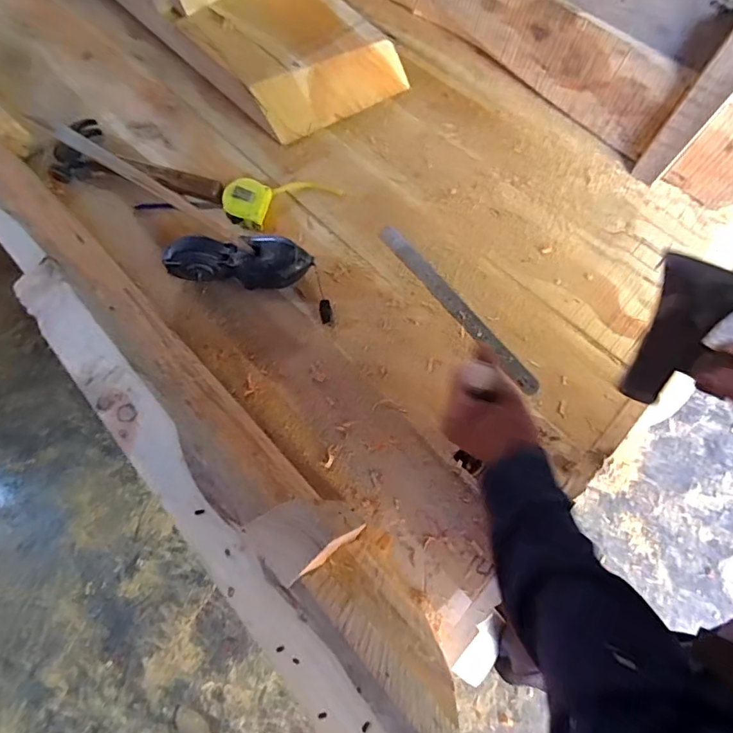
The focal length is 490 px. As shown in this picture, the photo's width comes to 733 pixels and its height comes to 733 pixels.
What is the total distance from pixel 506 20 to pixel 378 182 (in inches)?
13.82

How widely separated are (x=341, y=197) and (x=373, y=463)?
16.35 inches

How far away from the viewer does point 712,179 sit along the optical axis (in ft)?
2.545

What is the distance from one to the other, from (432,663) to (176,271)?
0.572 meters

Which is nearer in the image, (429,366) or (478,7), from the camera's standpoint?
(429,366)

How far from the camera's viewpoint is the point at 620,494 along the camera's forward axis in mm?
1319

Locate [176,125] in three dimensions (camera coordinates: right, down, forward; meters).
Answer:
(-0.318, -0.403, 0.823)

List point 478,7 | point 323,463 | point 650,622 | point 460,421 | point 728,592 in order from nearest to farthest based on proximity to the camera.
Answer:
point 650,622 → point 460,421 → point 323,463 → point 478,7 → point 728,592

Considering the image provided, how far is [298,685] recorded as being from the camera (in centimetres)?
35.2

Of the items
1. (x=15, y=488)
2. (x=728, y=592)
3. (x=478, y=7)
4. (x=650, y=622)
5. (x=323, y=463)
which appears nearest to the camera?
(x=650, y=622)

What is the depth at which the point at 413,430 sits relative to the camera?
2.140 ft

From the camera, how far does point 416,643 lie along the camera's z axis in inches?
18.10

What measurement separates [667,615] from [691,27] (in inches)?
47.76

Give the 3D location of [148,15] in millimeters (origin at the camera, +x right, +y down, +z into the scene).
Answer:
(-385, -620, 869)

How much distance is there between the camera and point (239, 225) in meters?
0.744

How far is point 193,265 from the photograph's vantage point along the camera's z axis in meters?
0.664

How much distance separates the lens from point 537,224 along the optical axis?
77.3 centimetres

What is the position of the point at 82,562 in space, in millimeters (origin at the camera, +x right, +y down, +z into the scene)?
(-795, 550, 1377)

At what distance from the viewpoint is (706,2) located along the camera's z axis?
659 mm

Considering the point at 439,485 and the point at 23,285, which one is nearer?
the point at 23,285

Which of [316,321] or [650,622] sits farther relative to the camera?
[316,321]

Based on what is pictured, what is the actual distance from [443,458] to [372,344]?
18.2 centimetres

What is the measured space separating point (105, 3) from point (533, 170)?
2.751 feet
